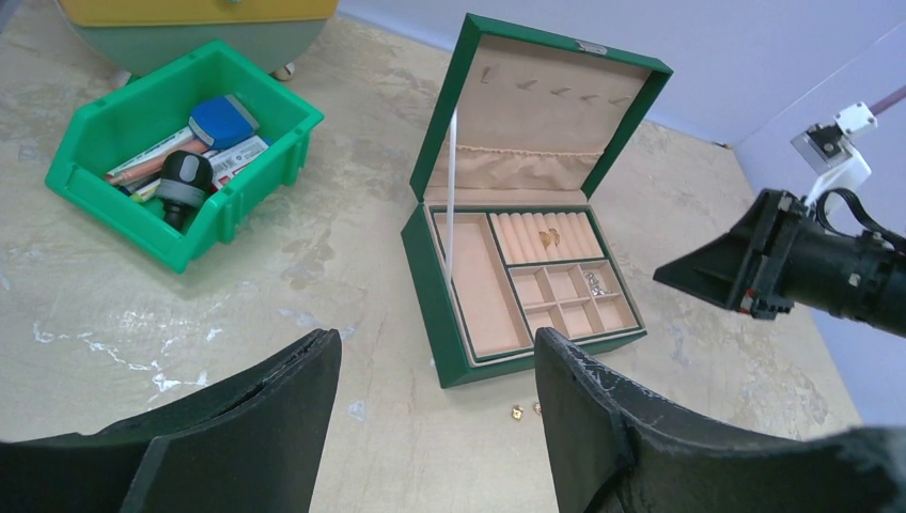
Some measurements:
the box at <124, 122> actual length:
18.7 cm.
